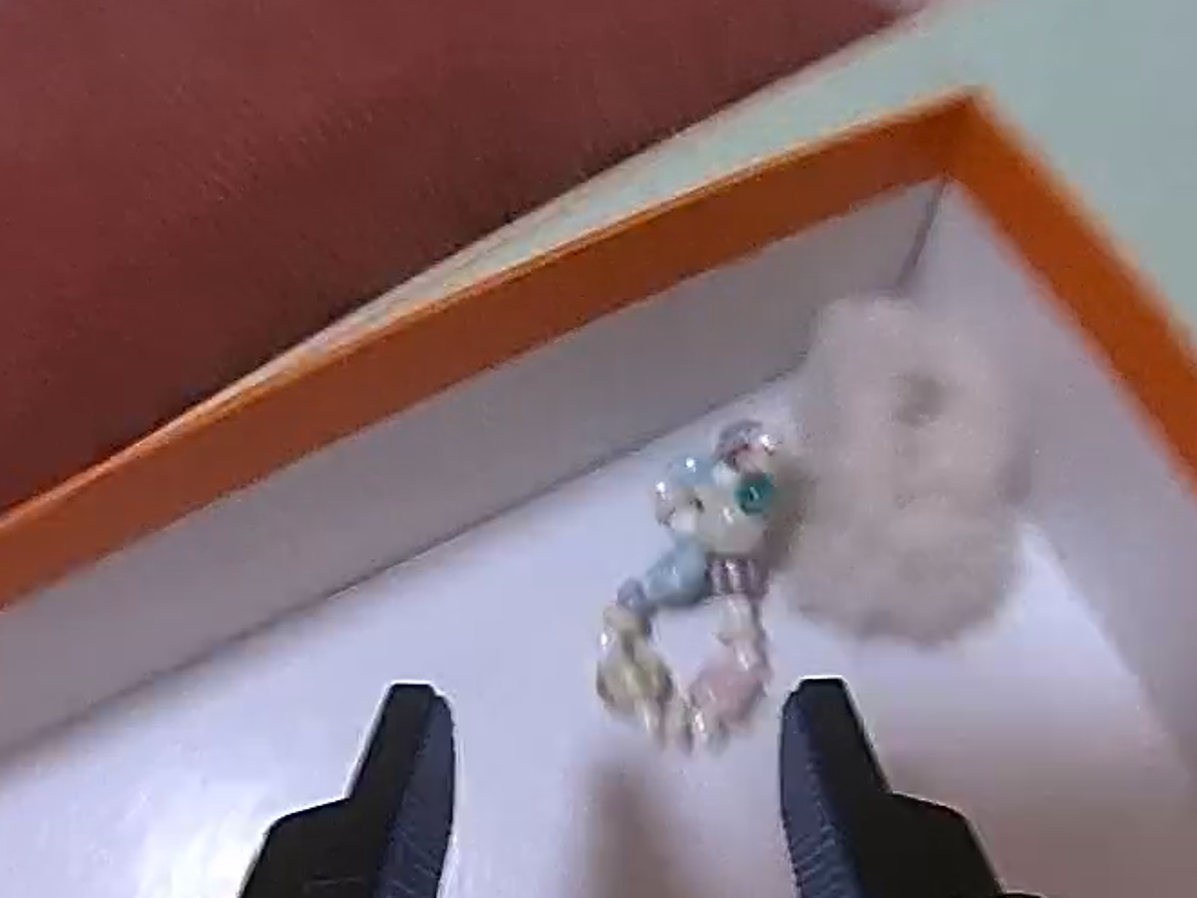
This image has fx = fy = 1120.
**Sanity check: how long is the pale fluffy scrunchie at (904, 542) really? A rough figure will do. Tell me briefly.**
I'd say 6 centimeters.

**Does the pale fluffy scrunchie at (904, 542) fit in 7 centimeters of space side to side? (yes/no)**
yes

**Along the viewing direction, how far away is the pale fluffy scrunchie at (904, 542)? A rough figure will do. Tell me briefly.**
Approximately 18 centimeters.

